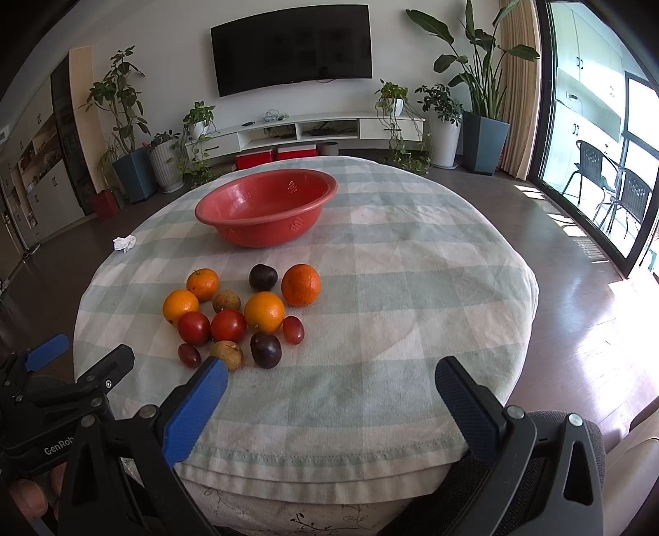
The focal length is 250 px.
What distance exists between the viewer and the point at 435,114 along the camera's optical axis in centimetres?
158.2

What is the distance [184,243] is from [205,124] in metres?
2.106

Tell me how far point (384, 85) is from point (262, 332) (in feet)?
7.191

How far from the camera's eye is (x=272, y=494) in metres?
0.119

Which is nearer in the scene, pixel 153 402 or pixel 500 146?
pixel 153 402

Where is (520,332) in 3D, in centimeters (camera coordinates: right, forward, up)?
(18.9, 19.7, -4.6)

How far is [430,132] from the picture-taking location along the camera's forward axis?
1690 millimetres

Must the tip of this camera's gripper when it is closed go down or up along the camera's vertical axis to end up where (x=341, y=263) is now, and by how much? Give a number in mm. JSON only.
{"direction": "up", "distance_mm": 63}

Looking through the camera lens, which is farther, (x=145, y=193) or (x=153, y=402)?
(x=145, y=193)

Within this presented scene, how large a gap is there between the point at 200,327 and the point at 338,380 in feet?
0.427

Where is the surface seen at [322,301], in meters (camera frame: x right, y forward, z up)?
(-0.008, 0.250, -0.014)

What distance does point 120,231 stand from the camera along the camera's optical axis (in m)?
1.603

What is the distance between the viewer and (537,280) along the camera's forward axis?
0.917m

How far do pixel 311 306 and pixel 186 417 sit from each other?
18.2 cm

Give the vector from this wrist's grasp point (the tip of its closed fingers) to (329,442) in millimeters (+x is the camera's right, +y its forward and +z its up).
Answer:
(-2, 21, -71)

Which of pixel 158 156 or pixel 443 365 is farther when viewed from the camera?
pixel 158 156

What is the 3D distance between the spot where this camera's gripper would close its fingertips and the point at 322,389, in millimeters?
67

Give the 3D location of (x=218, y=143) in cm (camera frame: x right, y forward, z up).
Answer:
(-95.2, 174.0, 121.3)

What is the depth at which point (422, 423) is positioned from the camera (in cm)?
15.3

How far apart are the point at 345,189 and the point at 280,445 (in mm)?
418

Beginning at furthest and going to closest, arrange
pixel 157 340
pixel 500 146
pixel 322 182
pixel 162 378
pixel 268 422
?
pixel 500 146, pixel 322 182, pixel 157 340, pixel 162 378, pixel 268 422

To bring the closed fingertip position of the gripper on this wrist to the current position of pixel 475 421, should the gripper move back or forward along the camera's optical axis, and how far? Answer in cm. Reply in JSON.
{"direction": "back", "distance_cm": 6.3}

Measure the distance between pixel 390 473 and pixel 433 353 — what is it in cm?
10.7

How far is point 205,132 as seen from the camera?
1751 millimetres

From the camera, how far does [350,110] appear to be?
6.139 feet

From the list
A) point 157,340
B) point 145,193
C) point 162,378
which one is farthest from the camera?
point 145,193

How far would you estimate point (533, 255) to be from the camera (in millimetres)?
1036
